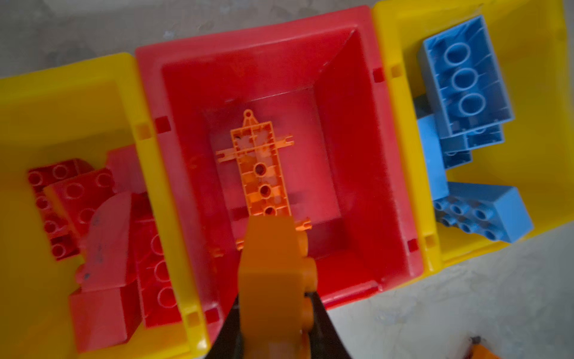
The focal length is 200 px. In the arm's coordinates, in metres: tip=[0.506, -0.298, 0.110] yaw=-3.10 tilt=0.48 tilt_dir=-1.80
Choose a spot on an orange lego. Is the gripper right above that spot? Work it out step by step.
Orange lego: pixel (278, 271)
Where the gripper would land: (277, 287)
Gap right in the picture ≈ -0.004 m
Gap up in the picture ≈ 0.023 m
Picture right, in the arm's axes = (cos(yaw), sin(yaw)) = (cos(-3.10), sin(-3.10)) = (-0.999, -0.042)
Picture up, in the arm's axes = (-sin(yaw), cos(yaw)) = (0.042, -0.999)
Move = gap right * picture right + gap up * picture up = -0.004 * (-0.999, -0.042) + 0.023 * (0.042, -0.999) = (0.005, -0.023) m
Target = tip + move = (0.506, -0.298) + (0.005, -0.023) = (0.511, -0.321) m
Length of the move = sqrt(0.005^2 + (-0.023)^2) = 0.024 m
Lined up (within 0.02 m)? 0.024 >= 0.02, so no
